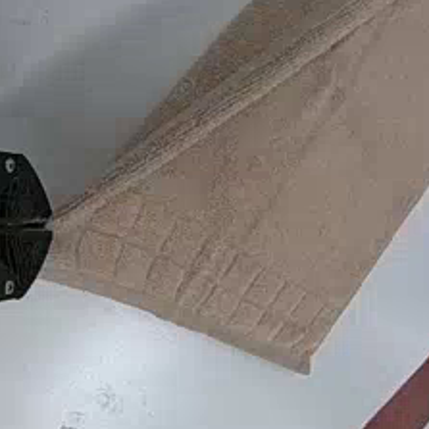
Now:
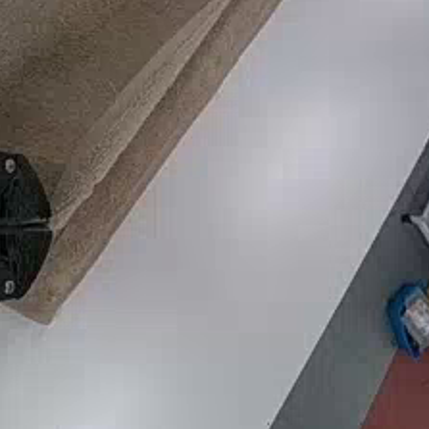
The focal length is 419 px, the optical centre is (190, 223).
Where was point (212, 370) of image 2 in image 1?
[341, 386]
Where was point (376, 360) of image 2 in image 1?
hidden
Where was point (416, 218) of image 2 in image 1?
out of view
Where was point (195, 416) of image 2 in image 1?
[320, 416]
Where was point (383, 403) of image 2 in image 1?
hidden
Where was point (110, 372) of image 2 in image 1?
[280, 383]
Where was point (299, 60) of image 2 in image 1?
out of view
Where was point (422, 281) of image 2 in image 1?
out of view
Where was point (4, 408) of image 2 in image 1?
[213, 402]
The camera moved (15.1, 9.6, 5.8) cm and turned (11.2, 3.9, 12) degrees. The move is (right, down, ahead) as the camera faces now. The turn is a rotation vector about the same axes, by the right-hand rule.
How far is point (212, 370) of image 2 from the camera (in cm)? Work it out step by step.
Same point in image 1: (341, 386)
Lens distortion: small
Corrected for the turn = (341, 386) rotated by (-11.2, -3.9, -12) degrees = (363, 447)
Parallax in x = 363 - 212 = 151 px
Pixels from centre = 363 - 190 = 173 px
Depth = (focal length * move right - pixels from centre * move ahead) / parallax = (419 * 15.1 - 173 * 5.8) / 151 = (6326.9 - 1003.4) / 151 = 5323.5 / 151 = 35.3 cm
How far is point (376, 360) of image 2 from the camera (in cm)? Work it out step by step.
Same point in image 1: hidden, so can't triangulate
Depth by eye: about 191.7 cm
